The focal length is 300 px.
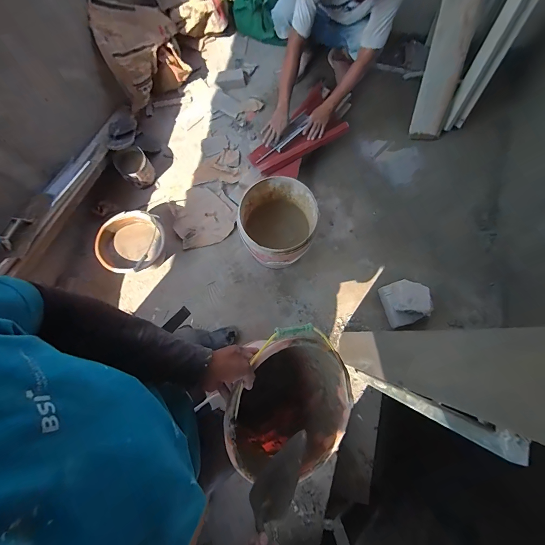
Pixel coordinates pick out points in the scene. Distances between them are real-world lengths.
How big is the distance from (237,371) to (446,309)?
1.304 m

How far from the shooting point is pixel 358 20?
51.51 inches

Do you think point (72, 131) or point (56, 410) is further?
point (72, 131)

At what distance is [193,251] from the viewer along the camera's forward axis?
1.484 m

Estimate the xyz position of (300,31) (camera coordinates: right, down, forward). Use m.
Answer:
(0.121, -1.025, 1.276)

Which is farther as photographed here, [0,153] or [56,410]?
[0,153]

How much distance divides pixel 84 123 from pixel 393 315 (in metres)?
1.682

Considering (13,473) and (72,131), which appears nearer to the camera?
(13,473)

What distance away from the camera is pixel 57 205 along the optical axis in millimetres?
1186

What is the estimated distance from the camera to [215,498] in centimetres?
135.8

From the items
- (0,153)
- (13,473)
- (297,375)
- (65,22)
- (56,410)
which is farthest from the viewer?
(65,22)

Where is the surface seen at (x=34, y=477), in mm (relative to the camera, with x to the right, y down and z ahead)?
(-151, 130, 191)

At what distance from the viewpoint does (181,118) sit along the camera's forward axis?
1.593 meters

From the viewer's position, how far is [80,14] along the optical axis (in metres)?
1.208

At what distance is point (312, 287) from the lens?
1.467m

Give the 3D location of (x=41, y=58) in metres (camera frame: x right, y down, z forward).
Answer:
(-0.924, -0.856, 1.204)

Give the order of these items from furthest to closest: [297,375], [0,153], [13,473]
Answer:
[0,153]
[297,375]
[13,473]

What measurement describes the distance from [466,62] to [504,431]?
165.9 cm

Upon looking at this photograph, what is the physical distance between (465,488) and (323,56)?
2276 mm

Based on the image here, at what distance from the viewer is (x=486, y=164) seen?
1.548 metres

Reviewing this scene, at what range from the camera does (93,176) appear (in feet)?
4.326

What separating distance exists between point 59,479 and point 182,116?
1736mm

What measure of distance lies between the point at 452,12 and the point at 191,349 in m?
1.759
